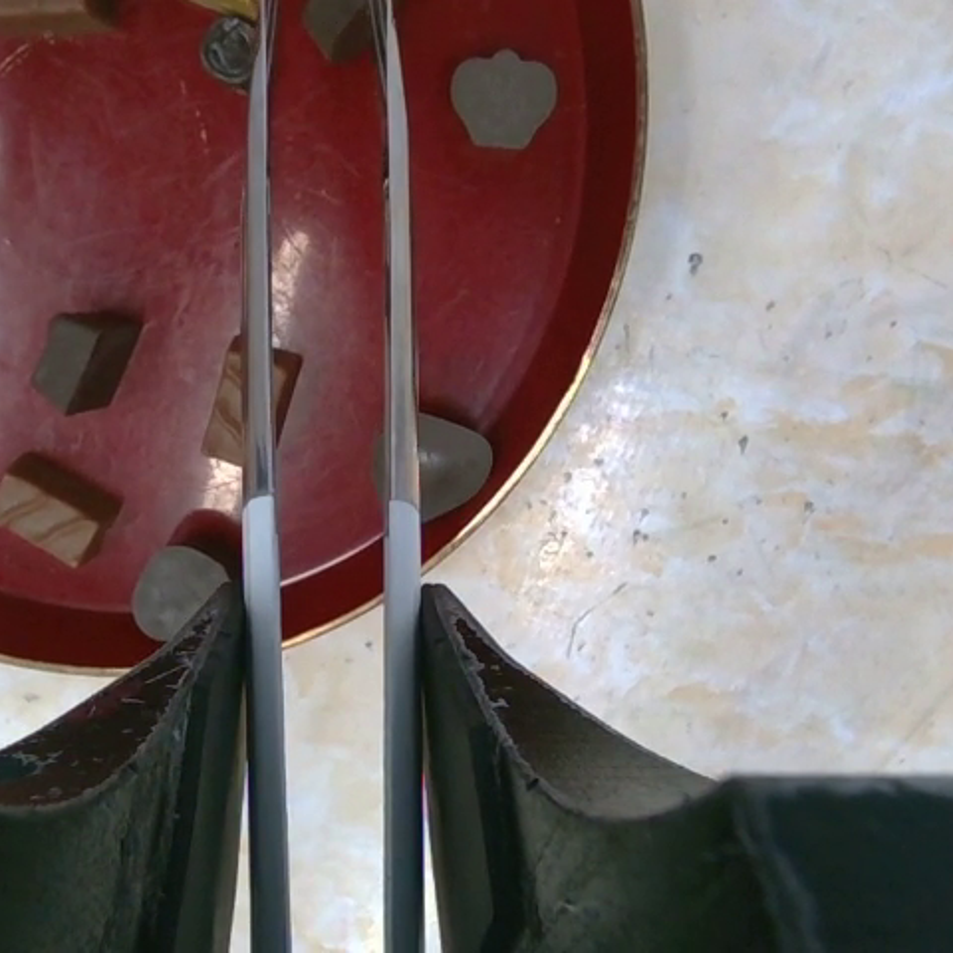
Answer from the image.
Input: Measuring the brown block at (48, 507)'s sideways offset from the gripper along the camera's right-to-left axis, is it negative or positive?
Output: positive
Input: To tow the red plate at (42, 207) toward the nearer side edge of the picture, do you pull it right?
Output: no
